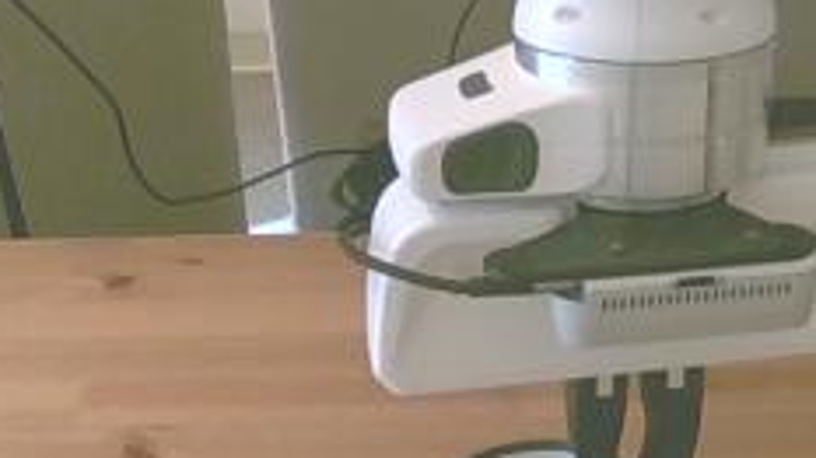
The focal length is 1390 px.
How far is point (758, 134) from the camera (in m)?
0.456
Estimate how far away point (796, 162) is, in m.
0.478
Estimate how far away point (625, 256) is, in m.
0.485
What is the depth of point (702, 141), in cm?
44.0
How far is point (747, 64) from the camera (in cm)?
43.8
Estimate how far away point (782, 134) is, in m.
0.486
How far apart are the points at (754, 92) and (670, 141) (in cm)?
3.4
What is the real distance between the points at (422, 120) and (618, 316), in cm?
10.1
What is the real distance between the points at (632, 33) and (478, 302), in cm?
11.0
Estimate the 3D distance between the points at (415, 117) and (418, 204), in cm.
2.9
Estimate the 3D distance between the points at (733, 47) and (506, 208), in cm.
8.8
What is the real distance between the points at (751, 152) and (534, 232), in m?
0.077
